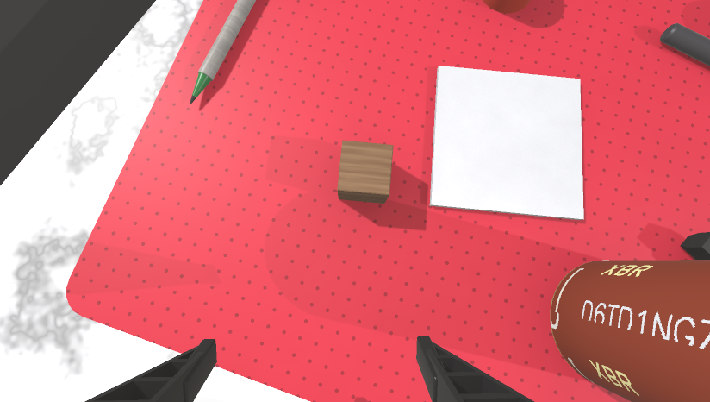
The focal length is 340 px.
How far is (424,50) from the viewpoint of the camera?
24.1cm

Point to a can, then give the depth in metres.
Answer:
(642, 329), 0.143 metres

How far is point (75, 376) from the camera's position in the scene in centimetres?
20.0

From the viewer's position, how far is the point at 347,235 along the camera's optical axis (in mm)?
217

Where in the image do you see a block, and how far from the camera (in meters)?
(364, 172), 0.194 meters

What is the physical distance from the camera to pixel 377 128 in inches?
9.06

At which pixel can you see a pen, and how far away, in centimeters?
[223,42], 22.9 centimeters

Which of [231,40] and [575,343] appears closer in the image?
[575,343]

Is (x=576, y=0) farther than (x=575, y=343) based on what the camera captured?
Yes

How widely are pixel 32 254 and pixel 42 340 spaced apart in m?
0.053

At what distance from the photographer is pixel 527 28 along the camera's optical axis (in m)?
0.246

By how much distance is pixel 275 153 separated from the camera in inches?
8.89

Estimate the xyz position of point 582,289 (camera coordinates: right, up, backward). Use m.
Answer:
(0.125, -0.048, -0.188)

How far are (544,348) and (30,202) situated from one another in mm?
336

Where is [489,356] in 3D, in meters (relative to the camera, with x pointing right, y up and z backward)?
(0.082, -0.094, -0.206)

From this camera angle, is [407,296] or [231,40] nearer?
[407,296]

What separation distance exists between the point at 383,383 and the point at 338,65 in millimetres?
208

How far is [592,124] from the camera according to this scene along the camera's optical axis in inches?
9.20

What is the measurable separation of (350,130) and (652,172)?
0.204 meters

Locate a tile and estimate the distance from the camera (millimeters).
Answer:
(507, 143), 226 millimeters

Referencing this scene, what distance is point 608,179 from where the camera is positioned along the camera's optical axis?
22.7 centimetres
